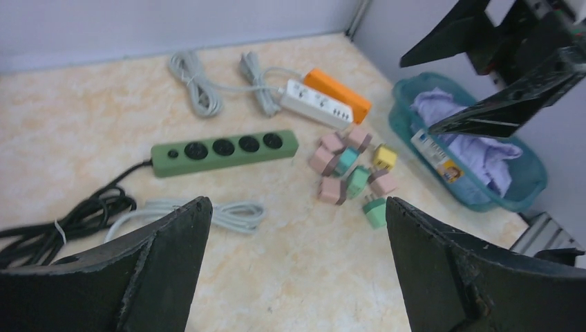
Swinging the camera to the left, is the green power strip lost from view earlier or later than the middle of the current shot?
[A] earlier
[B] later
B
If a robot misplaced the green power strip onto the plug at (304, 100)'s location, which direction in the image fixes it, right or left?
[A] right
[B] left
B
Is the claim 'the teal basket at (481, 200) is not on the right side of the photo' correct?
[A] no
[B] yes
A
